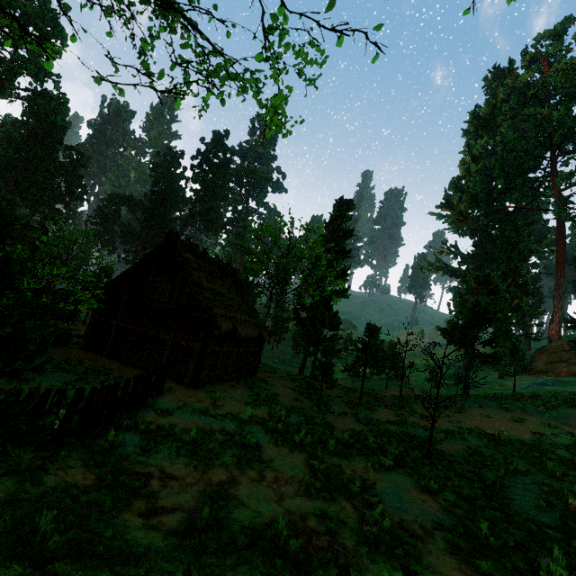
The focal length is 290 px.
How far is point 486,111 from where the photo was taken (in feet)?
202

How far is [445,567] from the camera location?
5.87m

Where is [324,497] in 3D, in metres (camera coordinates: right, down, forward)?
(0.94, 5.39, 7.42)

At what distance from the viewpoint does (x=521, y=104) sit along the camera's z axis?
5209 cm

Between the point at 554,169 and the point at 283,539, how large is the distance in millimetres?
65277

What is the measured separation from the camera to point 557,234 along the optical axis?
4550 centimetres

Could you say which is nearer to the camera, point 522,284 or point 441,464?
point 441,464

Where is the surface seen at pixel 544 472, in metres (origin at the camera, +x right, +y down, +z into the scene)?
(8.62, 6.21, 9.66)

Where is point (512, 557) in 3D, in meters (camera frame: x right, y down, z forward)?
(4.76, 5.71, 6.10)

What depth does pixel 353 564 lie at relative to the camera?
17.3ft

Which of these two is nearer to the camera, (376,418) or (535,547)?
(535,547)

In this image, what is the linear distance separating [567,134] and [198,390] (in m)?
57.9

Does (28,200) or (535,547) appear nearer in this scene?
(535,547)

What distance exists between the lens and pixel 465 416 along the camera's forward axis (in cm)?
2048

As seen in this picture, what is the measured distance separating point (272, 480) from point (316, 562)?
2736mm

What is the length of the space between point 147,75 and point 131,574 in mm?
10156

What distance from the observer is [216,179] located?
65750mm

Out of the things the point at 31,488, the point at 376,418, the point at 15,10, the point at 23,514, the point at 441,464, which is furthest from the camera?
the point at 15,10

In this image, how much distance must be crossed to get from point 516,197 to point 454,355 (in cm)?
3453

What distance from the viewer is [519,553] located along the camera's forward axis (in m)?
6.17

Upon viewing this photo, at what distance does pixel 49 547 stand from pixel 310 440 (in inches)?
329

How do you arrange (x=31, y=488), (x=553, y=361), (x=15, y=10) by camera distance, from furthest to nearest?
(x=15, y=10)
(x=553, y=361)
(x=31, y=488)

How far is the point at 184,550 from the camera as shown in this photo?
470 centimetres
